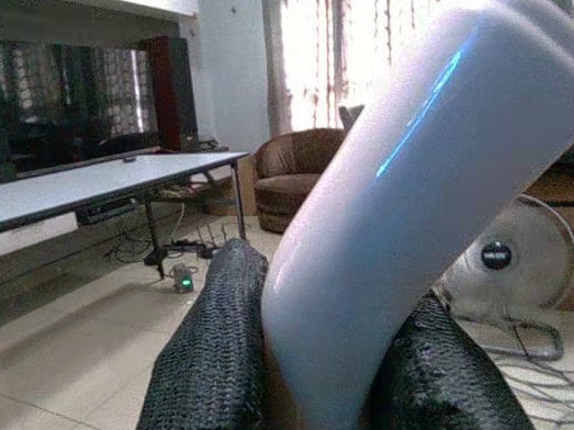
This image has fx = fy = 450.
From the camera, how far is the spot at pixel (291,373)? 6.9 cm
please estimate depth for the spot at pixel (389,200) 6.2 cm
depth from camera for the spot at pixel (283,354) 6.9 cm
Length of the straight line joining the spot at pixel (429,102) and the spot at pixel (283,354)? 4.3 cm
